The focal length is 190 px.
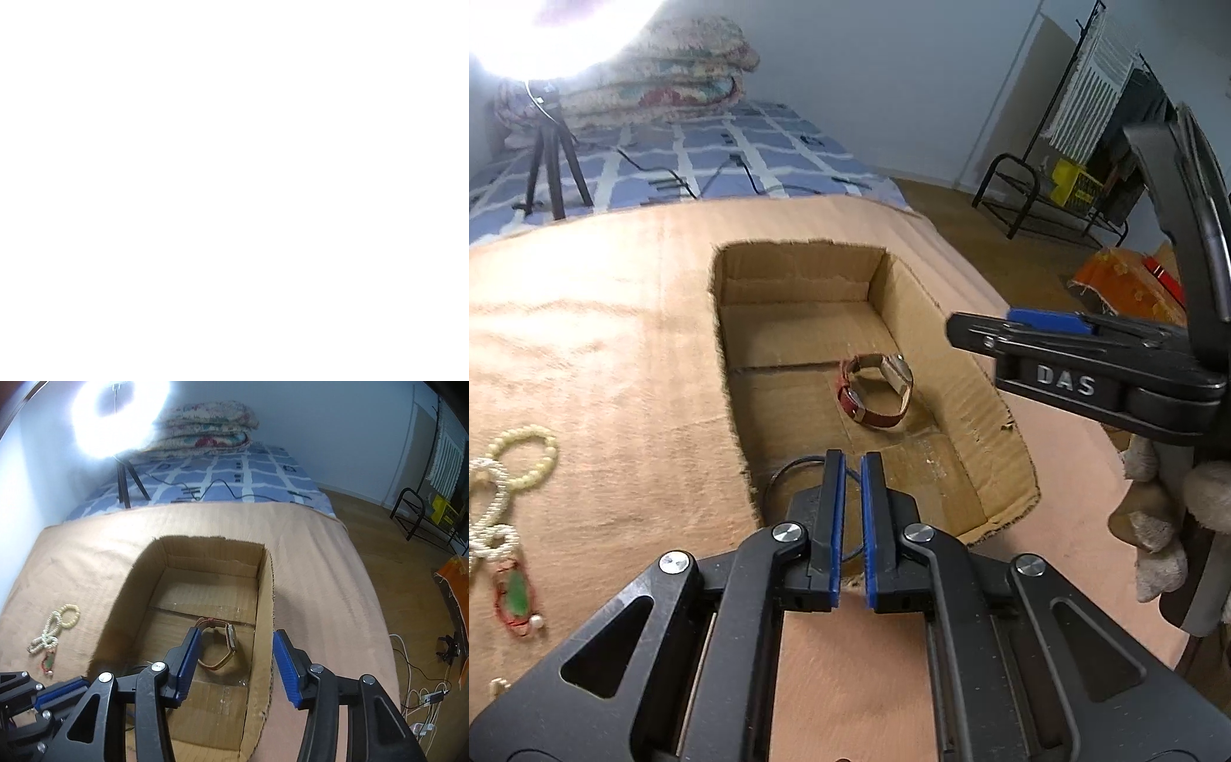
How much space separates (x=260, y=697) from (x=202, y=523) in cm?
33.5

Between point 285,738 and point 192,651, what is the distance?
6.78 inches

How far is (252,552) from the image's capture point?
10.23 inches

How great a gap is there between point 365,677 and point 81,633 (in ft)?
1.14

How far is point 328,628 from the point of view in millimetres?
232

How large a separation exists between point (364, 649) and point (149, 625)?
315 mm

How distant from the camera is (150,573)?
0.821ft

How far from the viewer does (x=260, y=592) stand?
251 millimetres

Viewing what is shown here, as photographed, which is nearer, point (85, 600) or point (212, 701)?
point (212, 701)

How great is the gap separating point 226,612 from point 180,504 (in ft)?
1.04

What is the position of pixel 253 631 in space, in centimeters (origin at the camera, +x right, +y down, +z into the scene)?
(2.4, 7.7, 22.8)

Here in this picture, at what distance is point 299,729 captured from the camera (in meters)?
0.14

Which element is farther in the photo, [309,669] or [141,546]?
[141,546]

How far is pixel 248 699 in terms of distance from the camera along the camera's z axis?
164 millimetres

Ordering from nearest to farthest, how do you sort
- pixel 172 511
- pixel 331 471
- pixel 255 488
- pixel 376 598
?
pixel 376 598, pixel 172 511, pixel 255 488, pixel 331 471

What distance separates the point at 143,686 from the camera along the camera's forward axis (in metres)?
0.06

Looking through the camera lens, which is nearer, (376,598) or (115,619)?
(115,619)

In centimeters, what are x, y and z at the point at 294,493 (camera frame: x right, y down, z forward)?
(19.3, -25.5, 53.8)

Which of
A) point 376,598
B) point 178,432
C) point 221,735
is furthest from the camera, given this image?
point 178,432

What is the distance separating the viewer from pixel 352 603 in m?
0.26

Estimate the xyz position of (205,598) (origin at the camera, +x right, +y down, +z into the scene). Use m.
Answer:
(-0.041, 0.039, 0.258)

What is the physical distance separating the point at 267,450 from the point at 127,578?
1186 mm

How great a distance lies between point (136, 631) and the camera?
0.21m
